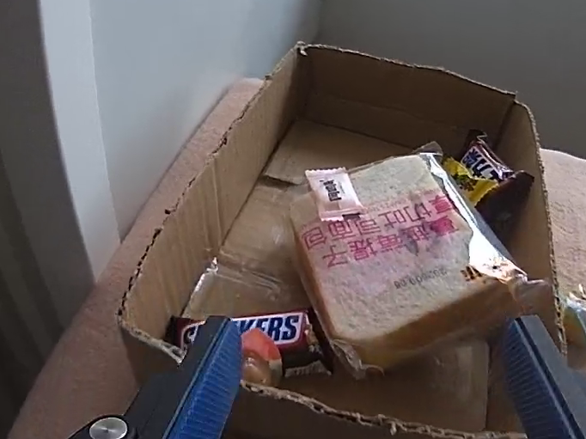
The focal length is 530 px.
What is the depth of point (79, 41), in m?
0.183
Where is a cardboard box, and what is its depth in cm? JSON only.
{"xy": [332, 107], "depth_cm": 37.8}
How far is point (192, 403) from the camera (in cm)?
8.2
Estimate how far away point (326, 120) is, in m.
0.383
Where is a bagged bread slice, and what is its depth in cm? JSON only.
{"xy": [405, 274], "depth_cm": 22.0}
